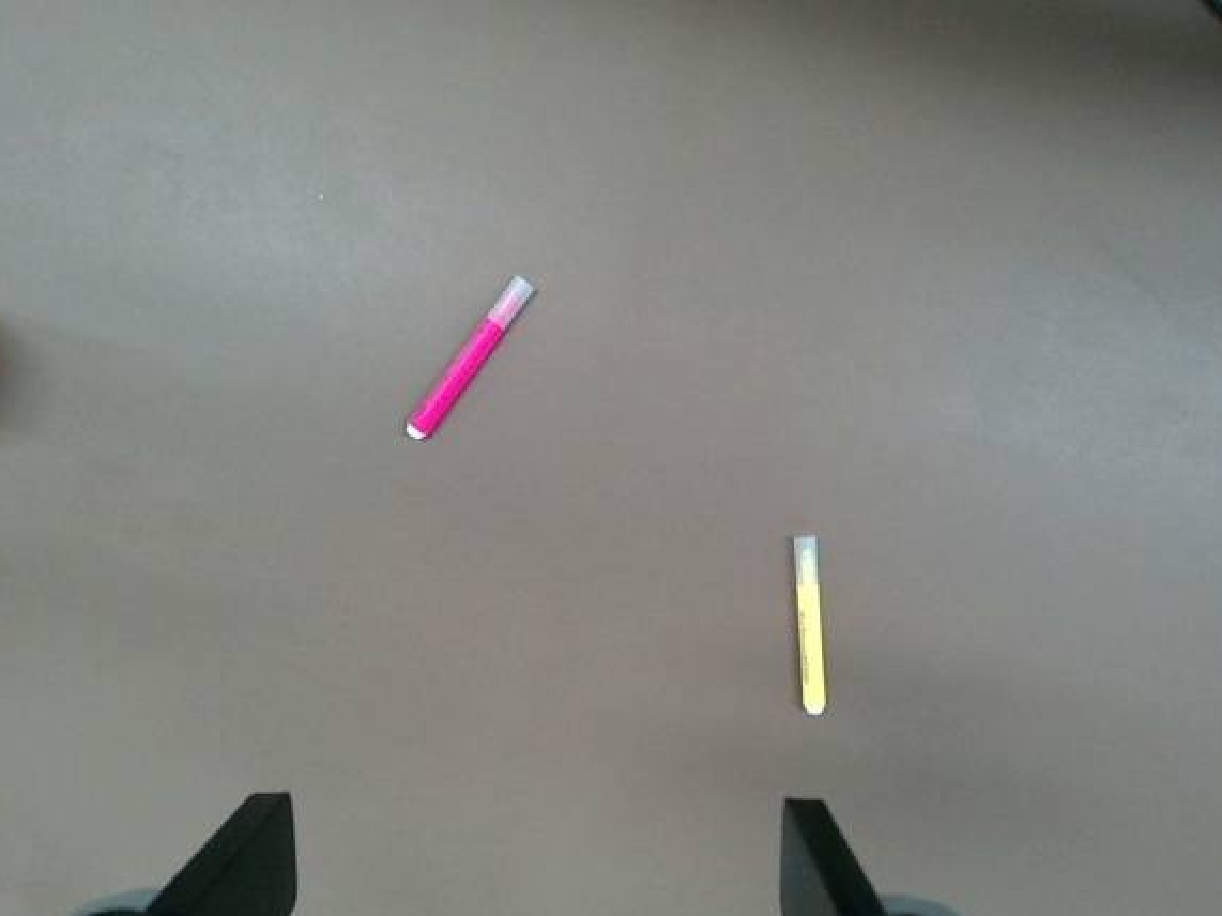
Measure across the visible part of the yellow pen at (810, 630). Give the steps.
True size ≈ 13.2 cm
Endpoints: (805, 536), (815, 713)
Size in the image = sqrt((815 - 805)^2 + (713 - 536)^2) = 177 px
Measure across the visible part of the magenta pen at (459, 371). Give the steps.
True size ≈ 13.4 cm
Endpoints: (411, 437), (526, 282)
Size in the image = sqrt((526 - 411)^2 + (437 - 282)^2) = 193 px
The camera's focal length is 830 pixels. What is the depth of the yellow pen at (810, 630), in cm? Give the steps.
Depth = focal length * true size / size in the image = 830 * 13.2 / 177 = 61.9 cm
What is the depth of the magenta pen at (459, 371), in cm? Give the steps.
Depth = focal length * true size / size in the image = 830 * 13.4 / 193 = 57.6 cm
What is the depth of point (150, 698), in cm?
61.3
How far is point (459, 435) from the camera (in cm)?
59.0
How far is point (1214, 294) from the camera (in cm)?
57.8
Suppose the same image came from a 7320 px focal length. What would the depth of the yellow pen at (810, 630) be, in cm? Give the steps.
Depth = focal length * true size / size in the image = 7320 * 13.2 / 177 = 545.9 cm
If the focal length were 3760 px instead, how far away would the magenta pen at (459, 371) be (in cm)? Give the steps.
Depth = focal length * true size / size in the image = 3760 * 13.4 / 193 = 261.1 cm
